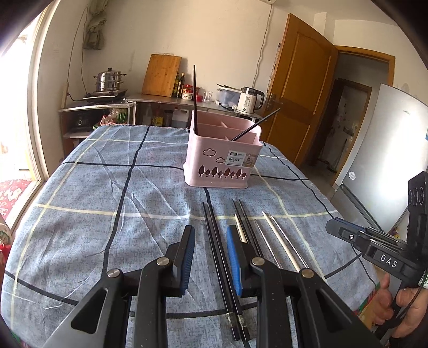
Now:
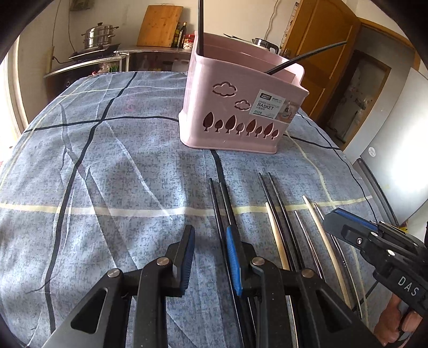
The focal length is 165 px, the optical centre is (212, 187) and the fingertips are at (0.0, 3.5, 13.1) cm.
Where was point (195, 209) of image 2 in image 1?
[195, 216]
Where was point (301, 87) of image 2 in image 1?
[257, 143]
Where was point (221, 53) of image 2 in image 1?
[207, 128]
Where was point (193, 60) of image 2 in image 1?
[191, 134]
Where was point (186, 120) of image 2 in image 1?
[188, 170]
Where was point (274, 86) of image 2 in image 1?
[238, 147]
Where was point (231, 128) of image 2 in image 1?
[215, 174]
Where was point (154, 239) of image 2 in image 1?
[174, 228]
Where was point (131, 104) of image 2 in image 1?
[151, 156]
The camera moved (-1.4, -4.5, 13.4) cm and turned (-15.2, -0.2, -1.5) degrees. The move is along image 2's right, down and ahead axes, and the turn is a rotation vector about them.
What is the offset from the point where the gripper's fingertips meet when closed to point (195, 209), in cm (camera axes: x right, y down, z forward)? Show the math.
In image 1: (195, 216)
Lens distortion: small
Corrected for the turn = (195, 216) rotated by (15.2, 0.2, 1.5) degrees = (196, 171)
Disparity in y = 171 - 209 = -38 px
Pixels from centre = 171 - 187 = -16 px
Depth = (focal length * move down - pixels from centre * move ahead) / disparity = (165 * (-4.5) - (-16) * 13.4) / (-38) = (-742.5 - (-214.4)) / (-38) = -528.1 / (-38) = 13.9 cm
Right of the camera = (x - centre x) * depth / focal length = (195 - 212) * 13.9 / 165 = -1.4 cm
Down from the camera = (y - centre y) * depth / focal length = (209 - 187) * 13.9 / 165 = 1.9 cm
Offset = (right, down, depth) - fingertips = (-1.4, 1.9, 13.9) - (0.0, 3.5, 13.1) = (-1.4, -1.6, 0.8) cm
Is that point where the fingertips would close? maybe
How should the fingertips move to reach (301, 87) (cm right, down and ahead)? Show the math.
In image 1: (257, 143)
Lens distortion: too large to triangulate
Depth by eye ≈ 17.2 cm
Right of the camera ≈ 12.4 cm
Down from the camera ≈ -13.9 cm
Offset = (right, down, depth) - fingertips = (12.4, -13.9, 17.2) - (0.0, 3.5, 13.1) = (12.4, -17.4, 4.1) cm
Is that point where the fingertips would close? no
